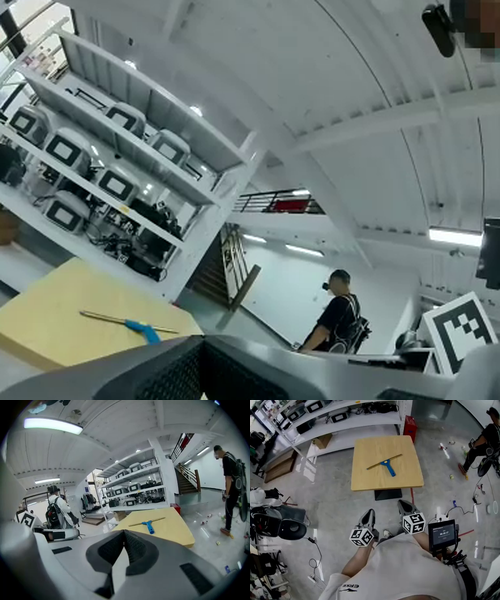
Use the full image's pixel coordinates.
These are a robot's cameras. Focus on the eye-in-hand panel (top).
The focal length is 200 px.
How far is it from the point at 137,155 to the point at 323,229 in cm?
380.9

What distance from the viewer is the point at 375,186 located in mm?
2614

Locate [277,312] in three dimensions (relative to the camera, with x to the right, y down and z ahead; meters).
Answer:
(0.810, 2.799, 4.578)

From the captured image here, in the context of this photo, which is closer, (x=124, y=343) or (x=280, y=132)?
(x=124, y=343)

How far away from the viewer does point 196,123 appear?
149.0 centimetres

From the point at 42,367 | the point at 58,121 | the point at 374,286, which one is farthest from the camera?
the point at 374,286

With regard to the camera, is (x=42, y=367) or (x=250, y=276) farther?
(x=250, y=276)

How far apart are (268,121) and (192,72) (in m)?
1.02

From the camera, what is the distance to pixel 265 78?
6.895 ft

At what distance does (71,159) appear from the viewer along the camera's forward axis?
98.9 centimetres

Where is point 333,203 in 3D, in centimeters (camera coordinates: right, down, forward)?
(128.6, 3.3, 308.3)

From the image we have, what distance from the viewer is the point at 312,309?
411.6 centimetres

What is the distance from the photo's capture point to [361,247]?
3627 millimetres

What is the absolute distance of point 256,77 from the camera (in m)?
2.13

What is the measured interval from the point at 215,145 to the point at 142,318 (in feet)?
4.74

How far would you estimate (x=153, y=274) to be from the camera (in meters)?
1.43

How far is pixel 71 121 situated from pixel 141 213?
1156mm
